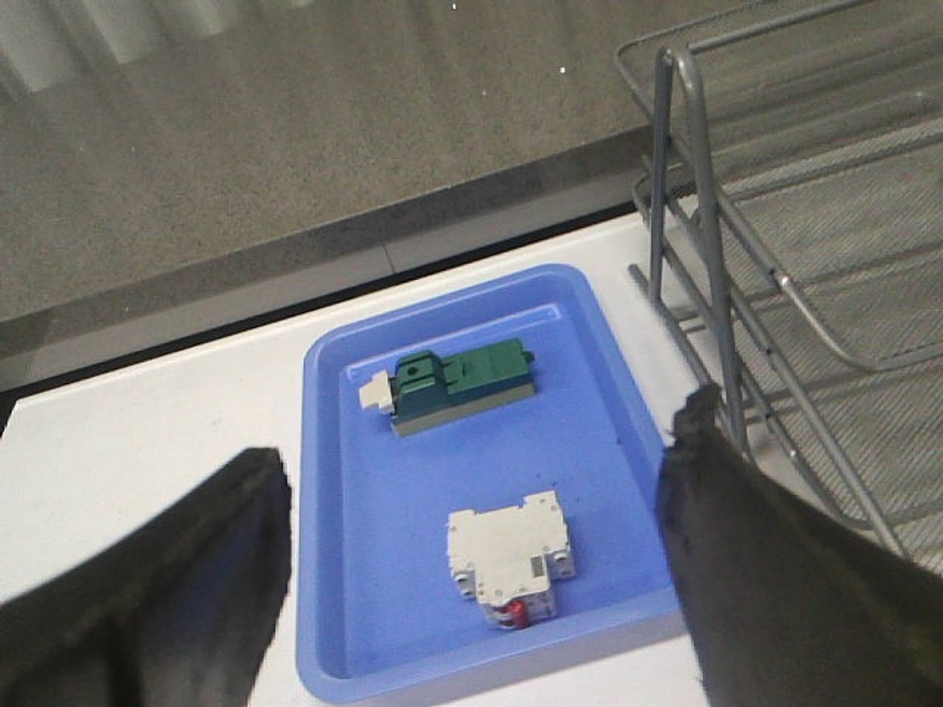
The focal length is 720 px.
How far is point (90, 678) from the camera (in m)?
0.064
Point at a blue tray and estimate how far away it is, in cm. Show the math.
Position in the image: (388, 625)
Edge pixels: (301, 529), (653, 425)
Span in pixels = √((653 − 301)² + (529 − 425)²) = 367 px
Physical span ≈ 25.8 cm
Distance = focal length × physical span ÷ span in pixels = 720 × 25.8 ÷ 367 = 50.6 cm
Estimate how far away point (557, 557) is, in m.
0.445
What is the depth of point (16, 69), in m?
1.101
